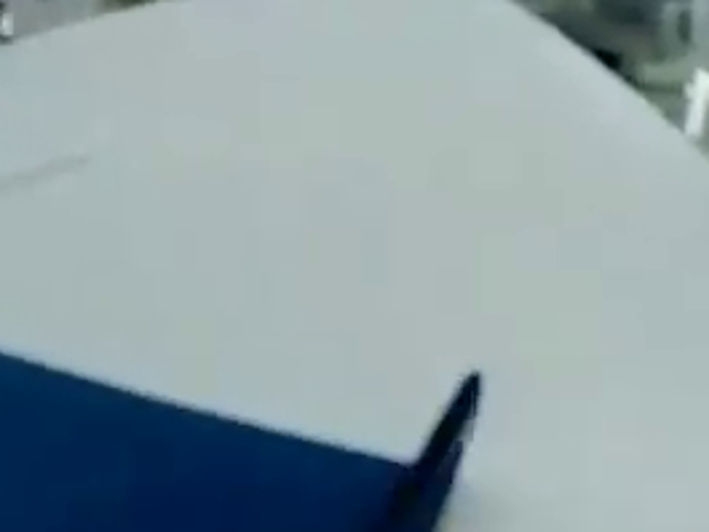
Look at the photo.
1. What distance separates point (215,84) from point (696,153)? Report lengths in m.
0.418 metres or so.
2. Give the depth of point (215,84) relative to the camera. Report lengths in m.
I'd say 0.497 metres.
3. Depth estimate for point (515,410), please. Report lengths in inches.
I'd estimate 8.3 inches.
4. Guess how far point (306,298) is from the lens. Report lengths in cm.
The camera is 26.6 centimetres from point (306,298).
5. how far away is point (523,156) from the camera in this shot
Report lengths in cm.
The camera is 36.0 centimetres from point (523,156).
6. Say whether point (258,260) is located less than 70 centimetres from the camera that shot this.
yes
